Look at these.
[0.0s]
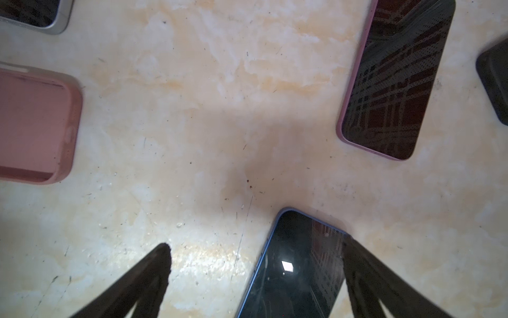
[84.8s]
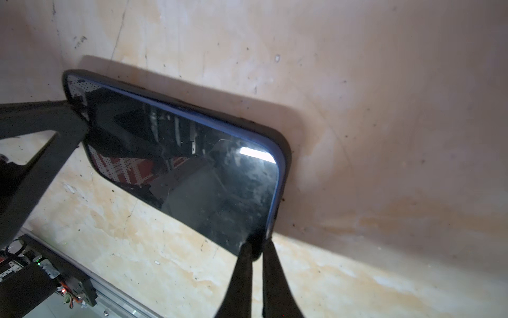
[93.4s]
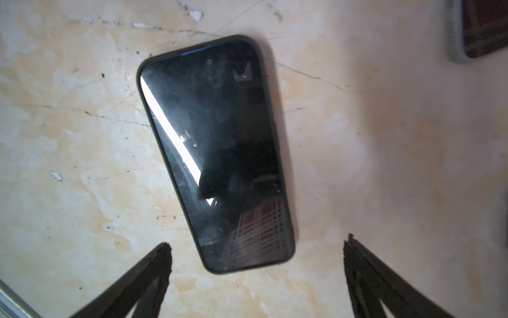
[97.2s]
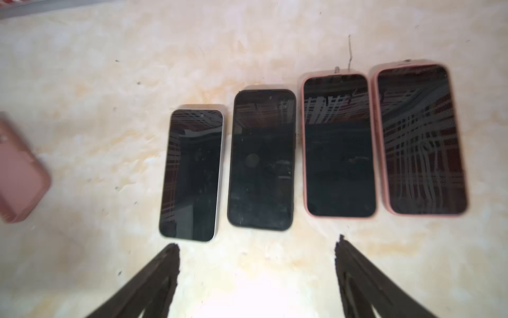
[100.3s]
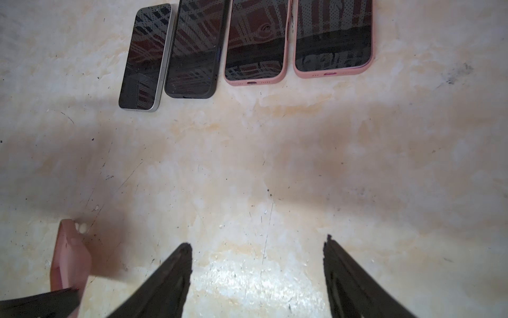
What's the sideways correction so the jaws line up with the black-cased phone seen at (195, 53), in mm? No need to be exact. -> left: 77 millimeters
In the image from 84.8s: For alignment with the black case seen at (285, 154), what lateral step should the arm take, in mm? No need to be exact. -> right: 14 millimeters
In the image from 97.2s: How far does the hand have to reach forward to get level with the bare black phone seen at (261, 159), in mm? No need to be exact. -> roughly 120 millimeters
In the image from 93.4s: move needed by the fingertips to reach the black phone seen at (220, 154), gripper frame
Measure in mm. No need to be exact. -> left: 23 millimeters, then up: 35 millimeters, then forward: 44 millimeters
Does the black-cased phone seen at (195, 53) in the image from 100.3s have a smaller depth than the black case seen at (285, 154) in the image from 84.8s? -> no
